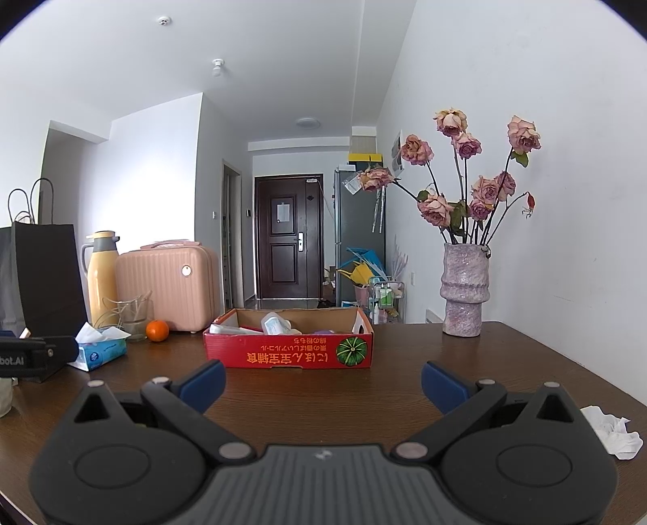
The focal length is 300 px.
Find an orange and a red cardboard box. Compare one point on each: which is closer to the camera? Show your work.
Orange: at (157, 330), depth ≈ 68.7 cm
Red cardboard box: at (289, 351), depth ≈ 55.8 cm
Compare the depths: 55.8 < 68.7
Closer to the camera: red cardboard box
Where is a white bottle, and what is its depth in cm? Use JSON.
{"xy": [275, 323], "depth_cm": 61.4}
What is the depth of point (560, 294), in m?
0.566
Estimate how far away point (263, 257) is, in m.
5.095
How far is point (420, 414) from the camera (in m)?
0.394
